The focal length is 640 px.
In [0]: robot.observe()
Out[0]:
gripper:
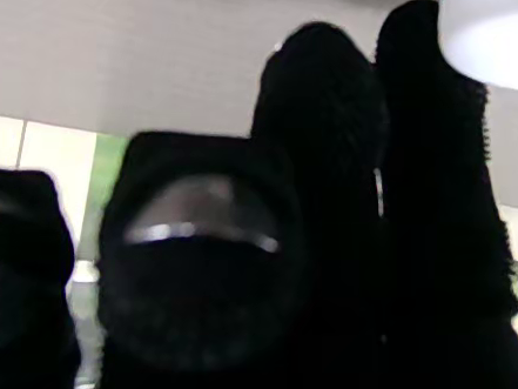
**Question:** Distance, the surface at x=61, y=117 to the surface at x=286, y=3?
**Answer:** 9.3 inches.

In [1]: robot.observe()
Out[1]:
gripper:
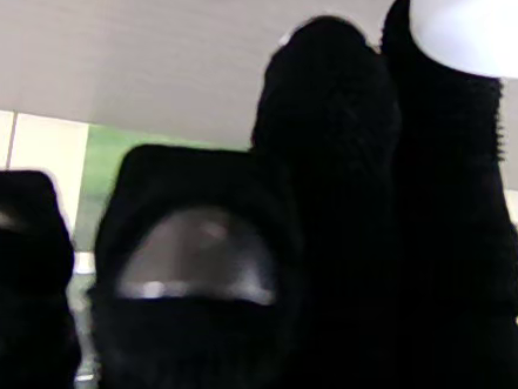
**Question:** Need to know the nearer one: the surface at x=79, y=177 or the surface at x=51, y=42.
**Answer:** The surface at x=51, y=42.

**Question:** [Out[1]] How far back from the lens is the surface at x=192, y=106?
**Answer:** 10.5 inches.

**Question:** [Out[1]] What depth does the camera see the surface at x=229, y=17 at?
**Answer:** 5.2 inches.

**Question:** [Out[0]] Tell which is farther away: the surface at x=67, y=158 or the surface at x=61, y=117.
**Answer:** The surface at x=67, y=158.

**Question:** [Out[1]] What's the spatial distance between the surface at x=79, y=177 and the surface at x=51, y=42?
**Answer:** 8.7 inches.

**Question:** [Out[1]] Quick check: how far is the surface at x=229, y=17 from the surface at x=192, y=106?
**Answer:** 5.4 inches.

